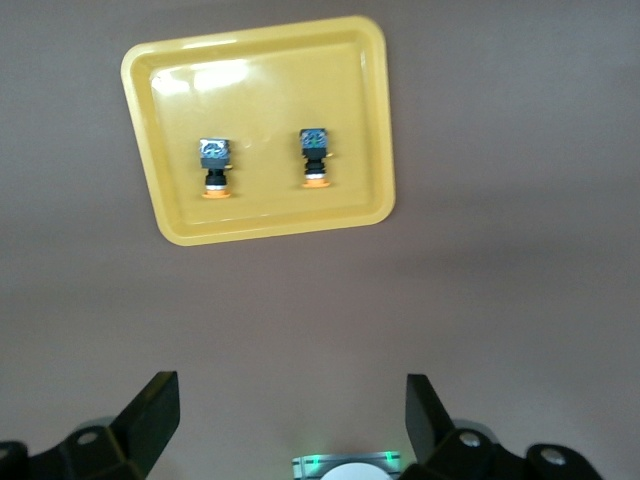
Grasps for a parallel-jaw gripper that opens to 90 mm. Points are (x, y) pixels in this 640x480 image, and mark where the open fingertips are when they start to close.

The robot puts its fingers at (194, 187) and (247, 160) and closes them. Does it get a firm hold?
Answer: Yes

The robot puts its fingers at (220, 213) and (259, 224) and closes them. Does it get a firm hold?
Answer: No

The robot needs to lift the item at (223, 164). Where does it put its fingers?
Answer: [[199, 167], [240, 167]]

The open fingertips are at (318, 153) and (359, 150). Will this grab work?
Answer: No

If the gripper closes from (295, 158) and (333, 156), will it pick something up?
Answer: Yes

